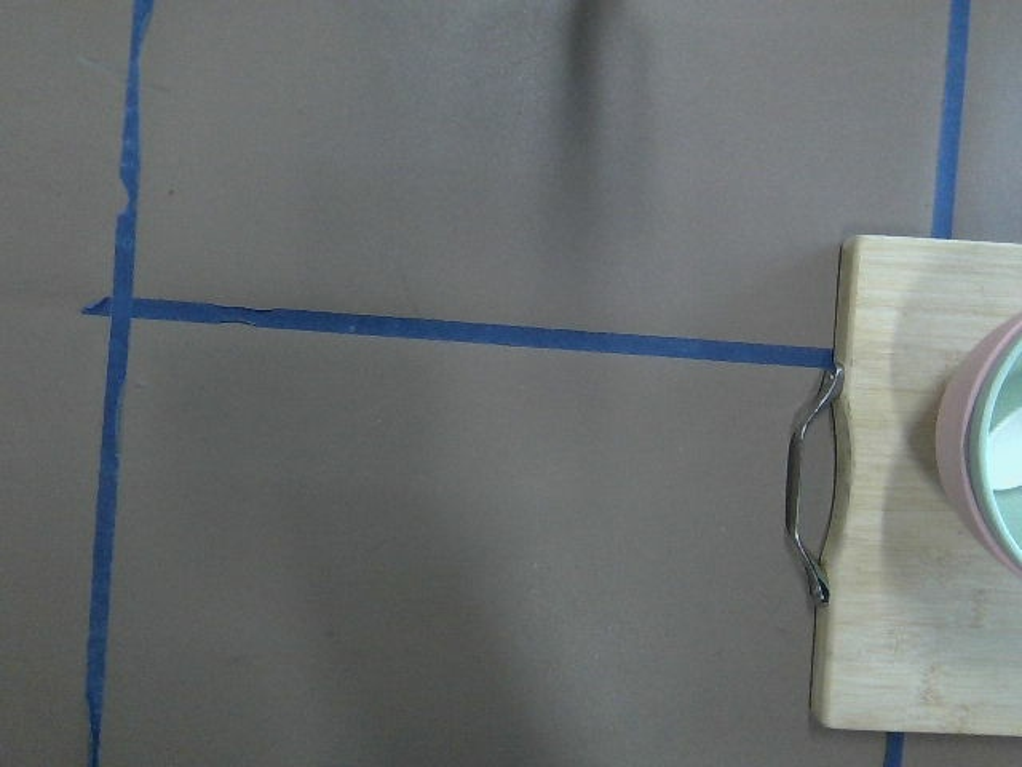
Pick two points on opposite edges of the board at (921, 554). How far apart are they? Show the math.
Real span ≈ 23.7 cm
Edge pixels: (916, 731), (932, 239)
Span in the image = sqrt((932 - 916)^2 + (731 - 239)^2) = 492 px
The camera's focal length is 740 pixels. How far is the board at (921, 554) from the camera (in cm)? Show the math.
Distance = focal length * real span / span in the image = 740 * 23.7 / 492 = 35.6 cm
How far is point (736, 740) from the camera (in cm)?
37.1
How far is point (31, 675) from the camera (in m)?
0.36
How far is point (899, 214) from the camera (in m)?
0.37
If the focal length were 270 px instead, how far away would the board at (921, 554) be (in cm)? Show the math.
Distance = focal length * real span / span in the image = 270 * 23.7 / 492 = 13.0 cm
